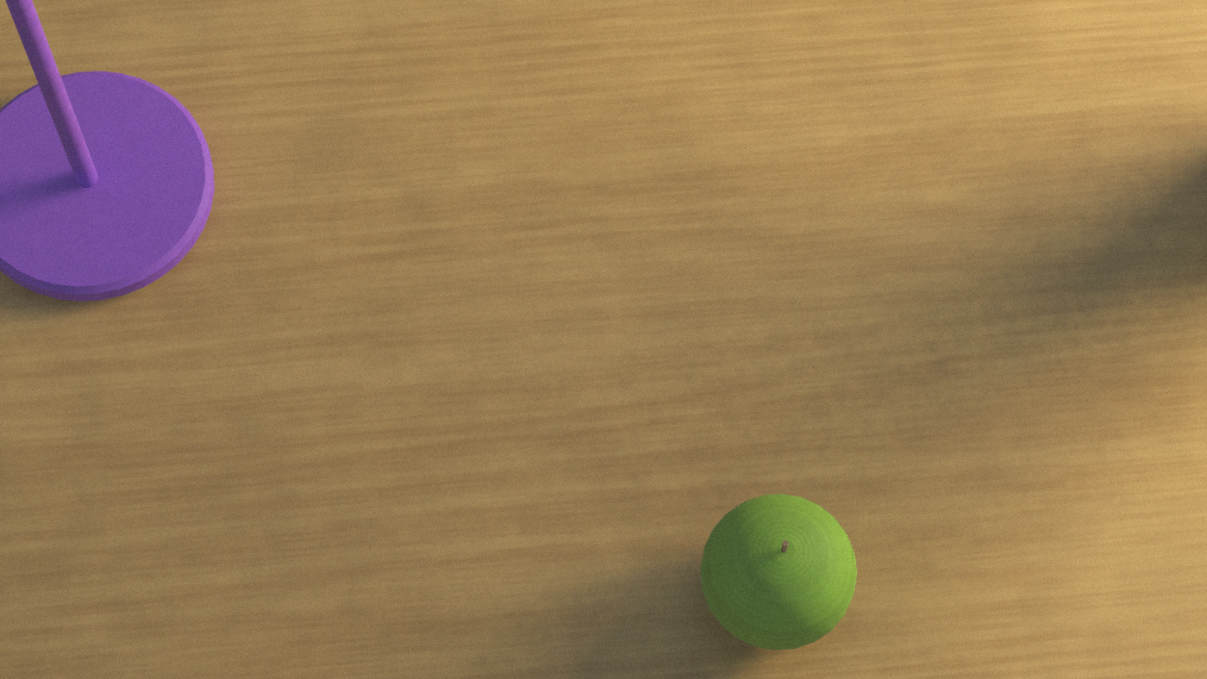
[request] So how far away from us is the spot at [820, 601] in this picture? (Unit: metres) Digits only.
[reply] 1.17
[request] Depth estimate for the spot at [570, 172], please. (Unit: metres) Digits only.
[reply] 1.31
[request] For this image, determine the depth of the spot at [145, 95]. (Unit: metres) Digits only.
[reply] 1.31
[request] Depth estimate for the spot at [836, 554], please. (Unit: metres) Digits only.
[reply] 1.18
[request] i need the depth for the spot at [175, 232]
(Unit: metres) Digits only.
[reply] 1.28
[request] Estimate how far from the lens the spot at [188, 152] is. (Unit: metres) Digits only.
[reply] 1.30
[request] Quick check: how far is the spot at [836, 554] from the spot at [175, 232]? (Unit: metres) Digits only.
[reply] 0.35
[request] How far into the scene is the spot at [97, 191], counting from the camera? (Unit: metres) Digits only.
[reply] 1.29
